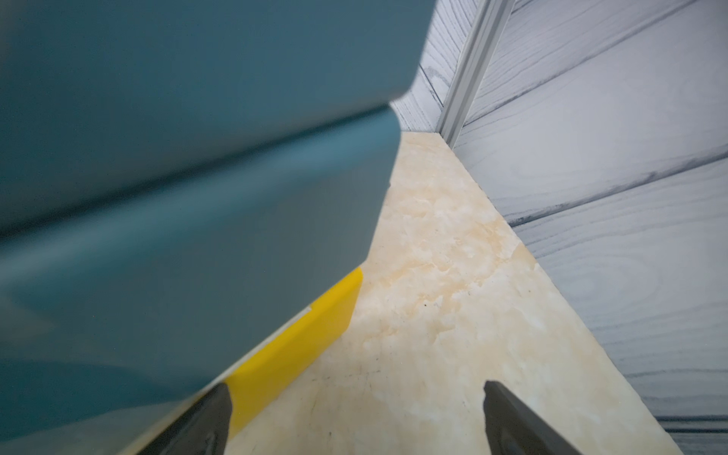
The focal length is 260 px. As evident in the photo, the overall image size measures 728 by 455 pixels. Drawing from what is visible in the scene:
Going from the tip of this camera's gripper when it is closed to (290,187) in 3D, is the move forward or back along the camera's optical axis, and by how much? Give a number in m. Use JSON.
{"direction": "back", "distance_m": 0.041}

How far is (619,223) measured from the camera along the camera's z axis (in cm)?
25.4

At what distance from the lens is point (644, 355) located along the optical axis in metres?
0.239

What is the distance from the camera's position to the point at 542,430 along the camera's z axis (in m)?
0.068

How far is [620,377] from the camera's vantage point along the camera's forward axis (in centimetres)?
20.8

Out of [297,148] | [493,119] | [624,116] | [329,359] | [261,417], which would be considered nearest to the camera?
[297,148]

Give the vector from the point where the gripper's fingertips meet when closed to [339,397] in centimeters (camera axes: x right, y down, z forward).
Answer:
(-1.4, 4.6, 6.7)

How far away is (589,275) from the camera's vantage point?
281mm

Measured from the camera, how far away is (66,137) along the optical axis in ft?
0.108

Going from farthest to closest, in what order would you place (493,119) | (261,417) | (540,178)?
(493,119)
(540,178)
(261,417)

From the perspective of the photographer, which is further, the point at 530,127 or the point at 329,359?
the point at 530,127

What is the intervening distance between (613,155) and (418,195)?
19.5cm

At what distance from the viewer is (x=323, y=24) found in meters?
0.041

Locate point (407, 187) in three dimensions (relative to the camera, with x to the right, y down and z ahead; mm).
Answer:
(58, -57, 323)

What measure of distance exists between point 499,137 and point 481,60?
0.118 metres

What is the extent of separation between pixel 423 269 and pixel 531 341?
0.340 feet

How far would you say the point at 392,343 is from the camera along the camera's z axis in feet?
0.624

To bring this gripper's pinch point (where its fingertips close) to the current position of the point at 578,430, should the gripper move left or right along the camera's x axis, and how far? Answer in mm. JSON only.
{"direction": "right", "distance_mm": 150}

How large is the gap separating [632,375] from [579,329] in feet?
0.272

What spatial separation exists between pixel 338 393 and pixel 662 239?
303 mm

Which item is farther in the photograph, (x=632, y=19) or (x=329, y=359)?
(x=632, y=19)

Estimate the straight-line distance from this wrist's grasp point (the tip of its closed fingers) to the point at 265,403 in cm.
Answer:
8.6

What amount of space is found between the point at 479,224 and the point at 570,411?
177 mm

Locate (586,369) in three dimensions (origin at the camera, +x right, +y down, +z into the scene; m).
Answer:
(0.183, 0.102, 0.207)

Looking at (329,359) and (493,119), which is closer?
(329,359)

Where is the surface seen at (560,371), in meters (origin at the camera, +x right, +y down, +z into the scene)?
(0.158, 0.100, 0.202)

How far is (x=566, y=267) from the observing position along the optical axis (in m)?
0.302
